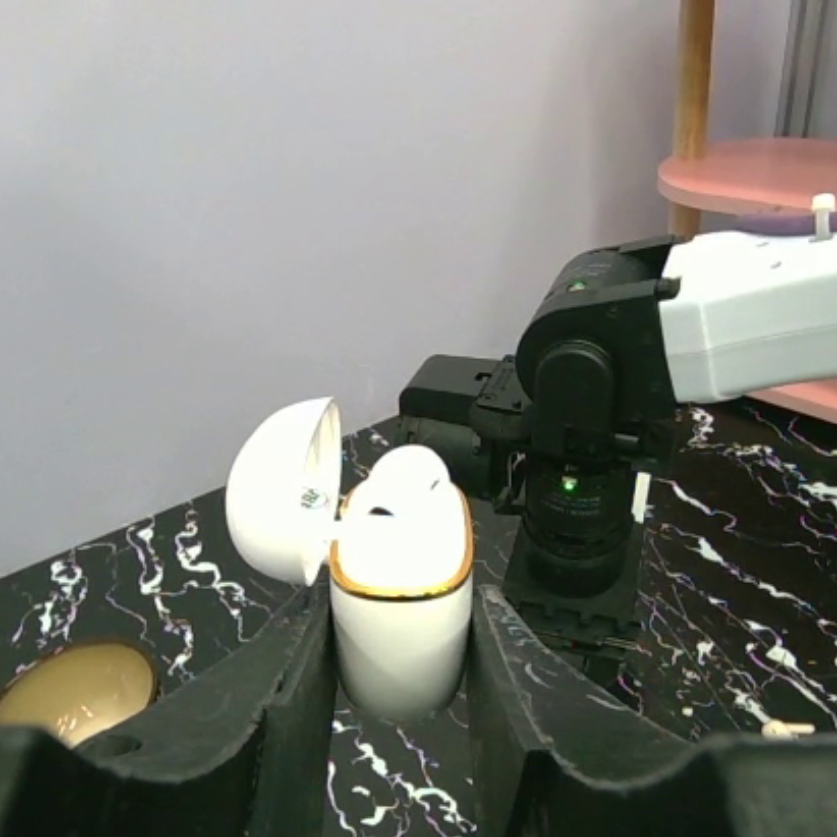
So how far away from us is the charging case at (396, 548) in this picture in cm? 11.9 cm
